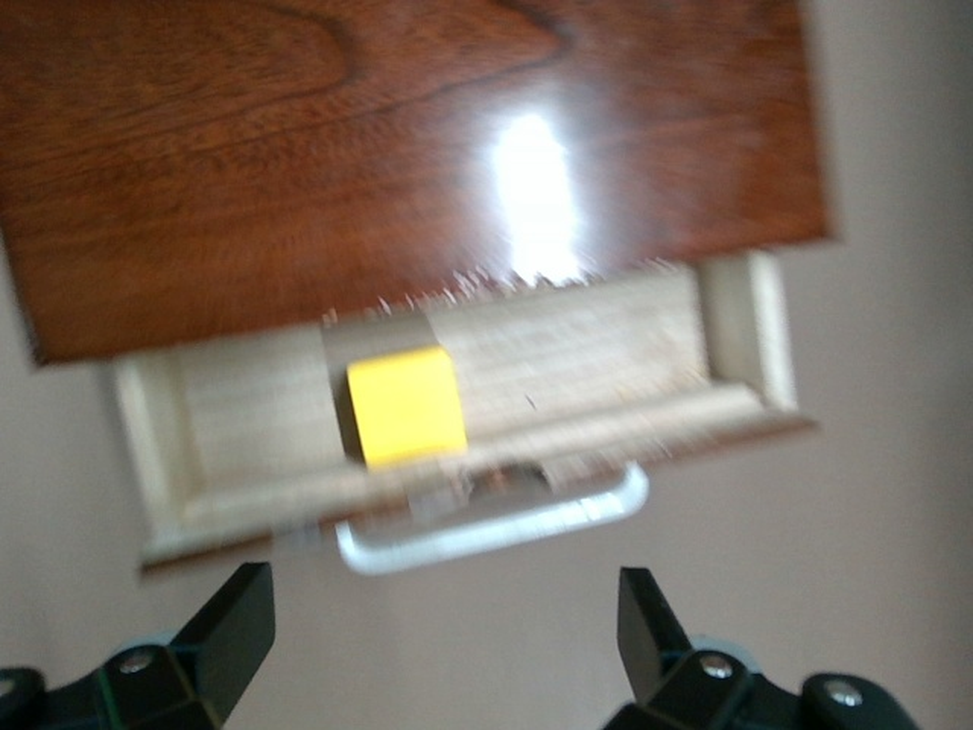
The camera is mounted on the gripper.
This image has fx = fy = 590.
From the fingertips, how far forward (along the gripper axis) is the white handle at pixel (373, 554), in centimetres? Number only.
13.3
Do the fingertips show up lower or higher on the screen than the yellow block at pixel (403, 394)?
lower
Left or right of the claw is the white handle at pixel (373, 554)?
left
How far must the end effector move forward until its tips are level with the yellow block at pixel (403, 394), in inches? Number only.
6.0
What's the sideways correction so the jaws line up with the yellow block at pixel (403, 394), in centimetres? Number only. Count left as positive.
3.3
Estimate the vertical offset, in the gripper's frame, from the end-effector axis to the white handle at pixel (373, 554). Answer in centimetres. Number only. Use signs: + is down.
5.2
